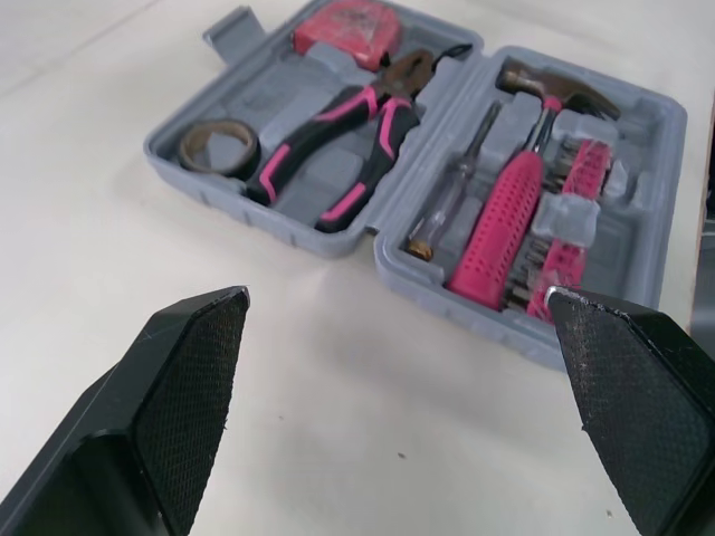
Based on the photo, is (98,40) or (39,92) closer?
(39,92)

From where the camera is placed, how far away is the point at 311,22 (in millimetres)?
287

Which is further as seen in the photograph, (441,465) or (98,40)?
(98,40)

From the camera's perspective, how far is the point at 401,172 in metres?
0.222

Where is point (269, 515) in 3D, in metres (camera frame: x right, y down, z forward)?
(-0.031, 0.088, 0.152)

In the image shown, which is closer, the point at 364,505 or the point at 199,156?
the point at 364,505

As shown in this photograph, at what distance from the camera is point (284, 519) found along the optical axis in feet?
0.497

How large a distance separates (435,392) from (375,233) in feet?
0.249

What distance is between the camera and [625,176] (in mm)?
236

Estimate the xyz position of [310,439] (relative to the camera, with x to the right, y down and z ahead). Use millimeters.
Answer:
(-19, 67, 167)

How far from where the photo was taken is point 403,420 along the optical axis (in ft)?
0.570

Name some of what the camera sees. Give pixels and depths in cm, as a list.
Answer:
- thin screwdriver (453, 184): 22.9 cm
- pink-handled hammer (508, 213): 21.5 cm
- red tape measure (348, 22): 28.7 cm
- tape roll (220, 144): 23.5 cm

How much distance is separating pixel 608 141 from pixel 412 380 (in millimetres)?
181

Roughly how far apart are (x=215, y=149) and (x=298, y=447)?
156 millimetres

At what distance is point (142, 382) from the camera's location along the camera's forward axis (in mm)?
61

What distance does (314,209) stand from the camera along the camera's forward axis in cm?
21.6

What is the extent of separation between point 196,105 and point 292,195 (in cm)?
8.0

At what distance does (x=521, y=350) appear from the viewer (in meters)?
0.185
